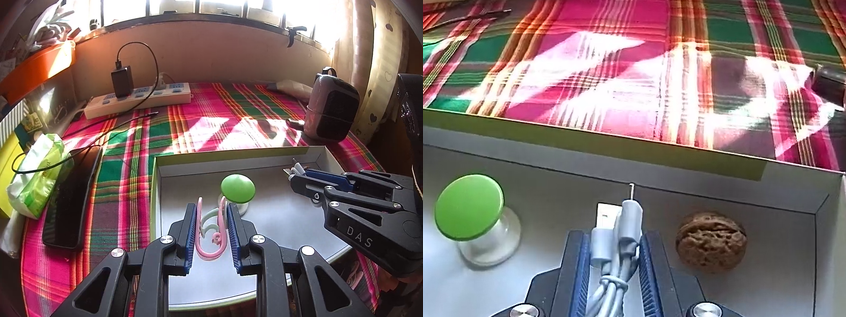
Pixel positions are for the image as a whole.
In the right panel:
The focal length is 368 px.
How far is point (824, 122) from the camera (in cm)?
20.1
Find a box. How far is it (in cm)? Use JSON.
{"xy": [833, 228], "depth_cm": 13.5}
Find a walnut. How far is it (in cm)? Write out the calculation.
Location: (711, 242)
Edge pixels: (704, 273), (718, 214)
Apparent span = √((718 − 704)² + (273 − 214)²) = 61 px
Physical span ≈ 2.4 cm
Distance = focal length × physical span ÷ apparent span = 368 × 2.4 ÷ 61 = 14.5 cm
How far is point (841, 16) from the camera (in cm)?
28.5
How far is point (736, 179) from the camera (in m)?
0.157
